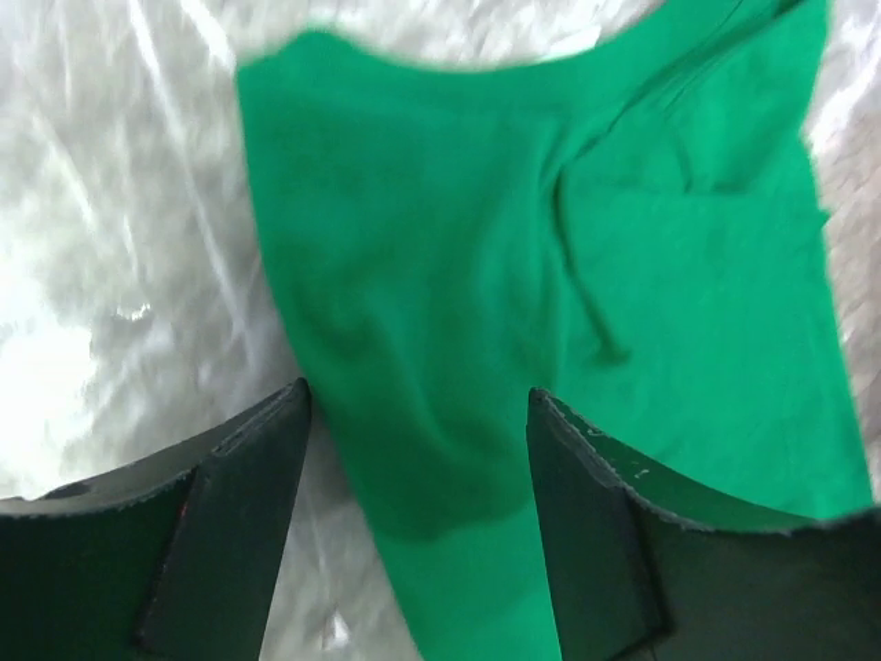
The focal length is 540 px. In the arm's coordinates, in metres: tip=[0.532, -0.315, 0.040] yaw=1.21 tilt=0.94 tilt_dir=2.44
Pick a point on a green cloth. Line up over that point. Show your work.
Green cloth: pixel (588, 226)
Where the gripper would land: (402, 393)
Gap right in the image: about 0.067 m
Gap up in the image: about 0.054 m
Image right, in the arm's axes = (cos(yaw), sin(yaw)) = (cos(1.21), sin(1.21)) = (0.353, 0.936)
Image up, in the arm's axes = (-sin(yaw), cos(yaw)) = (-0.936, 0.353)
Move = gap right * image right + gap up * image up = 0.067 * (0.353, 0.936) + 0.054 * (-0.936, 0.353) = (-0.027, 0.082) m
New position = tip + move = (0.532, -0.315) + (-0.027, 0.082) = (0.505, -0.233) m
Distance to move = sqrt((-0.027)^2 + 0.082^2) = 0.086 m
Lined up already (within 0.02 m)? 0.086 >= 0.02, so no
